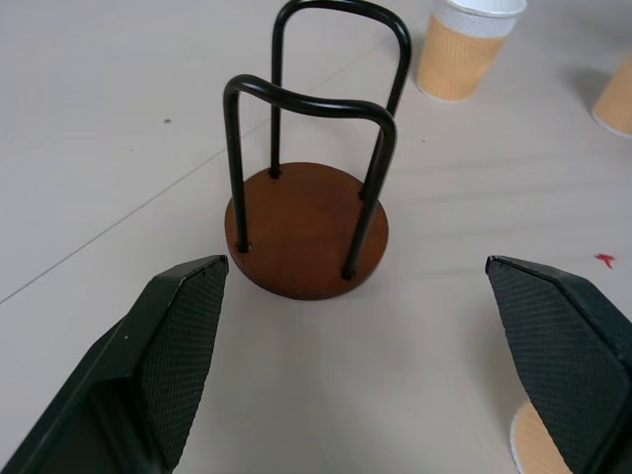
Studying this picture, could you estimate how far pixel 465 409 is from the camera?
7.86 inches

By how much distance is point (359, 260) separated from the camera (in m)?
0.246

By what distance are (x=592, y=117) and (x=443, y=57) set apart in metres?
0.169

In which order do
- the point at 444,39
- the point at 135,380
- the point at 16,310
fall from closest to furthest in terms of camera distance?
the point at 135,380, the point at 16,310, the point at 444,39

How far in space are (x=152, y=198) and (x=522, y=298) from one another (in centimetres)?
24.9

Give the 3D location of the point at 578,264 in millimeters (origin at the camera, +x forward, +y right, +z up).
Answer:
(263, 179, -18)

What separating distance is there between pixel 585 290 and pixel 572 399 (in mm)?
20

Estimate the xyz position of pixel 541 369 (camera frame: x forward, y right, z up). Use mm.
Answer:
(80, 47, -27)

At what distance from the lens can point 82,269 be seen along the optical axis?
0.239m

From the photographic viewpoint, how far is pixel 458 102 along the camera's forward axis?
36.2cm

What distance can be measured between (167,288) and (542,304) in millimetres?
76

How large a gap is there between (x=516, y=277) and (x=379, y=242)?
164 mm

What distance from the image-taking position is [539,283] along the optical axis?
0.081 meters

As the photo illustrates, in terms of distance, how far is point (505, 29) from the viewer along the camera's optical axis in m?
0.304

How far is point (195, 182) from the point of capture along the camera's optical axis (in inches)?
11.11

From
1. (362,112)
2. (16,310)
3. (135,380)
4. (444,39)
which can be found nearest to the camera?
(135,380)

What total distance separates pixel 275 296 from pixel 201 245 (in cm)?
6.0

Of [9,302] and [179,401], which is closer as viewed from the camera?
[179,401]

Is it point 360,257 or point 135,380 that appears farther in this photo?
point 360,257

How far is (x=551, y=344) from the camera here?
77 mm

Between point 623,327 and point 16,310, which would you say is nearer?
point 623,327

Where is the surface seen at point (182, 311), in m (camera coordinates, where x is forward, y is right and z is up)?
(0.074, -0.026, -0.014)

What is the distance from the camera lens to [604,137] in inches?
13.96
